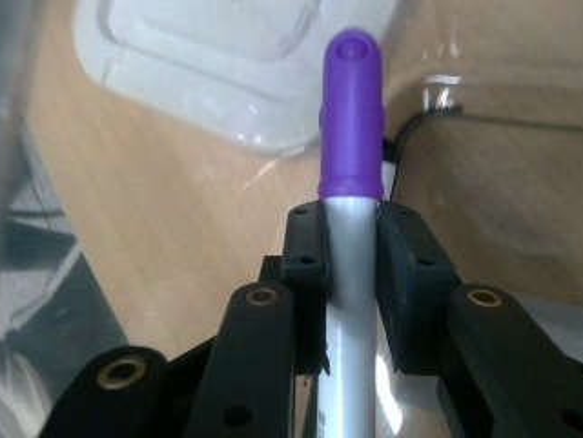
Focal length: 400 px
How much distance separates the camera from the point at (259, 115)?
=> Depth: 173 mm.
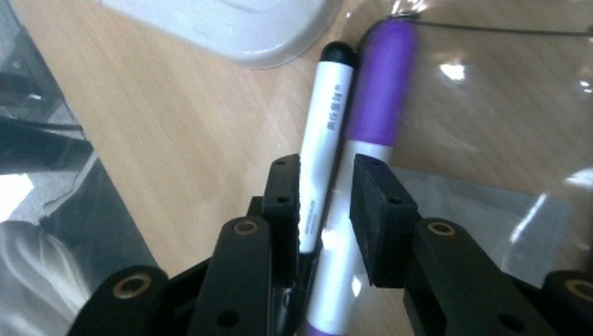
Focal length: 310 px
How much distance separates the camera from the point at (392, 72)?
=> Depth: 122 mm.
